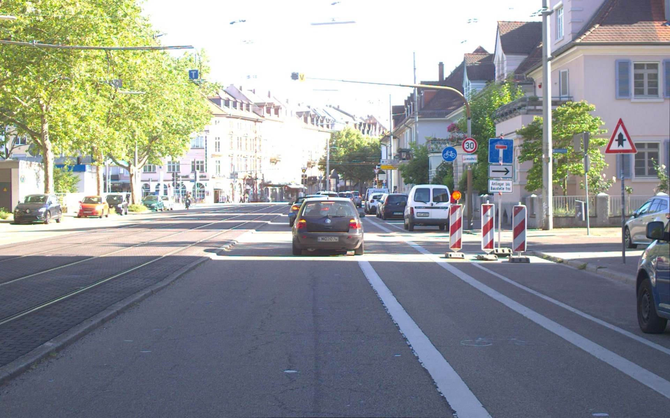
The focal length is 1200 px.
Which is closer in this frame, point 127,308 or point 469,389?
point 469,389

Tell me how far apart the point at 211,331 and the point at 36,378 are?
353 centimetres

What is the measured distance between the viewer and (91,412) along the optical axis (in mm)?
8282

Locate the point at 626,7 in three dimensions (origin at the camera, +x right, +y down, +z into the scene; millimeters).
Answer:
(11543, -7692, 46905)

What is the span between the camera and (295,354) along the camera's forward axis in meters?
11.2

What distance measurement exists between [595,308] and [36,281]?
339 inches

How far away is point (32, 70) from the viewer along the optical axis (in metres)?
51.2

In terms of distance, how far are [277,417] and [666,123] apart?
4055 cm

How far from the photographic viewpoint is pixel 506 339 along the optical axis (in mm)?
12666

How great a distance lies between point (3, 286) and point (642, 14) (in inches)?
1359

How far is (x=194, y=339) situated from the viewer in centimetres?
1236

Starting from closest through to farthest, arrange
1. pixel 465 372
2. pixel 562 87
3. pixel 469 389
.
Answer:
1. pixel 469 389
2. pixel 465 372
3. pixel 562 87

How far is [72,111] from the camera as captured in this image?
70692 mm

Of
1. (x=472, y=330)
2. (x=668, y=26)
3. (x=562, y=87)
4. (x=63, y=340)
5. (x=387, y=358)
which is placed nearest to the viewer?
(x=387, y=358)

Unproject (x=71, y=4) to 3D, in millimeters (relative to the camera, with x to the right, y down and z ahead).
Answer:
(-10719, -8173, 49045)

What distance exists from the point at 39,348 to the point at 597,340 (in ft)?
18.9

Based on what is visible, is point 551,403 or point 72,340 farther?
point 72,340

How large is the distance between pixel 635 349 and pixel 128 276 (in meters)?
10.3

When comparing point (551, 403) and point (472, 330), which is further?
point (472, 330)

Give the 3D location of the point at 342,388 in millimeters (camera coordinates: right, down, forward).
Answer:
(72, 1410, 9206)

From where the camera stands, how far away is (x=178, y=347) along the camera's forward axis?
11.7 metres

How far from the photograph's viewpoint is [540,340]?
496 inches

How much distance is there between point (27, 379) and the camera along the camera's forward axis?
31.6 feet
